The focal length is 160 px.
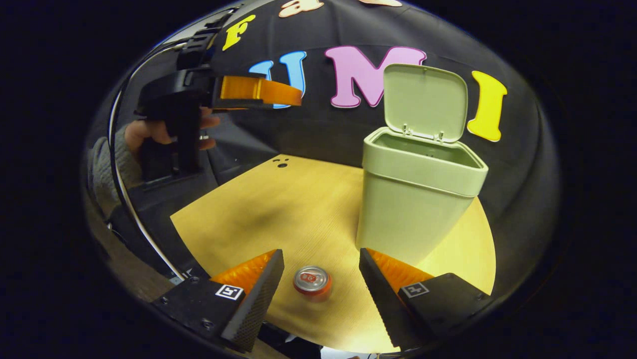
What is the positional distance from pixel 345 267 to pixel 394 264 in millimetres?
248

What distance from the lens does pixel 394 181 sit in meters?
0.216

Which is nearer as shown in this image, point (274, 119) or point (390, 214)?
point (390, 214)

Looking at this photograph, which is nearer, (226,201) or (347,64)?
(347,64)

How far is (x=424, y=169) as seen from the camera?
17.9cm

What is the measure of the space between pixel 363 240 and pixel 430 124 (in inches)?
12.85

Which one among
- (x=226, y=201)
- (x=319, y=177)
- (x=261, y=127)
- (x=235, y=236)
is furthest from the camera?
(x=261, y=127)

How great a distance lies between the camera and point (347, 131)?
0.605m

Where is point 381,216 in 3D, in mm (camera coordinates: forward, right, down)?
(261, 111, 73)

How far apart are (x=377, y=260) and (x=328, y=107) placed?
0.596 metres

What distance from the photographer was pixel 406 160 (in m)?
0.189

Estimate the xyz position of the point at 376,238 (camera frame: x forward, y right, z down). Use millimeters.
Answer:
(289, 118, 133)

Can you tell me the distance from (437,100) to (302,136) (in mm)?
602

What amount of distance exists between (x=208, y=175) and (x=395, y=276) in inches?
42.03

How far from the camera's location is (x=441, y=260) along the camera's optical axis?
0.264m

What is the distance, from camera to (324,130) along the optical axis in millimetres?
653

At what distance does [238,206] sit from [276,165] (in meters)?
0.352

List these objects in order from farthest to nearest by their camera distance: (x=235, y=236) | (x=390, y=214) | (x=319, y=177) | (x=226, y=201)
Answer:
(x=319, y=177)
(x=226, y=201)
(x=235, y=236)
(x=390, y=214)

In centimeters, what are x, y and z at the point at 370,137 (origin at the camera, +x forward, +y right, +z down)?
(24.9, 8.6, -7.9)

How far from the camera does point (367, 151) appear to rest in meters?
0.225

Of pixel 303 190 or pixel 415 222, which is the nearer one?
pixel 415 222

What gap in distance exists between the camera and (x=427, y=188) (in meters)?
0.187

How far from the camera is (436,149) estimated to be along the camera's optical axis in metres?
0.290
